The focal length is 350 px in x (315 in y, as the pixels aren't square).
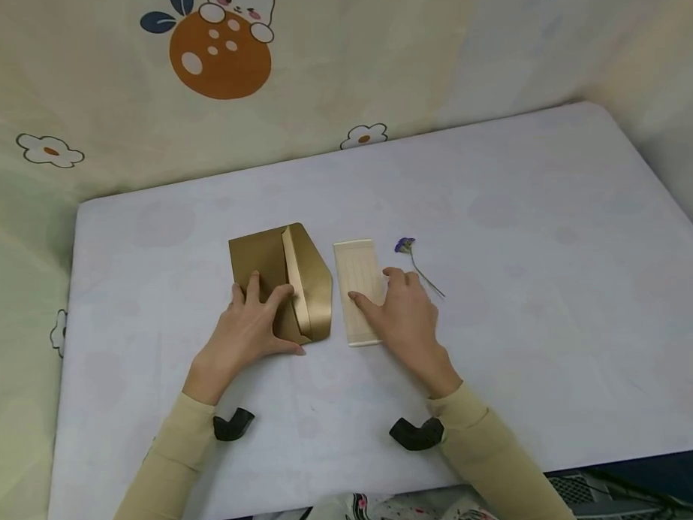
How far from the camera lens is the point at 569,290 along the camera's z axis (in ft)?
1.799

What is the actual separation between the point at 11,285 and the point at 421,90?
69.9 cm

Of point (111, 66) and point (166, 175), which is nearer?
point (111, 66)

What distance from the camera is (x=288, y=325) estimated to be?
51.2cm

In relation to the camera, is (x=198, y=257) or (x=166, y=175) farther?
(x=166, y=175)

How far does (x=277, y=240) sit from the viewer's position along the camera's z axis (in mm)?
577

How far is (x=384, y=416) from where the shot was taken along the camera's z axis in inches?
19.08

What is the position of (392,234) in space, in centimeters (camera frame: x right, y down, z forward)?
(7.3, -4.6, 58.7)

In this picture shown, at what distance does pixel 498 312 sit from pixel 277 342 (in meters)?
0.314

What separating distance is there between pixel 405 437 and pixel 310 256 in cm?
30.5

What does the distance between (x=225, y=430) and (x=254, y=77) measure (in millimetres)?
523

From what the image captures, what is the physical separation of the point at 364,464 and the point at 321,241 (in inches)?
14.06

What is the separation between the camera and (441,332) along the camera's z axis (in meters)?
0.503

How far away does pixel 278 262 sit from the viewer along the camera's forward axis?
560 mm

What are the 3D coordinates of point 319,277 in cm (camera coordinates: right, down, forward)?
(-4.4, 3.2, 55.2)

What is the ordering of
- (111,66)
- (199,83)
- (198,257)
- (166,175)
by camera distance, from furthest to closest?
(166,175) → (198,257) → (199,83) → (111,66)

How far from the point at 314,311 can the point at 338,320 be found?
0.041 meters

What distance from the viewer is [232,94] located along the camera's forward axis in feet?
1.634

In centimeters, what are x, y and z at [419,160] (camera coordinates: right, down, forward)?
(12.9, -19.9, 65.3)

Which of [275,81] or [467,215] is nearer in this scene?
[275,81]

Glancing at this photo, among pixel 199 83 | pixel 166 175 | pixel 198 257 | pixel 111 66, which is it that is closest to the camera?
pixel 111 66

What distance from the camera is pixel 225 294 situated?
552 millimetres

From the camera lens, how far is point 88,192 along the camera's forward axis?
634mm
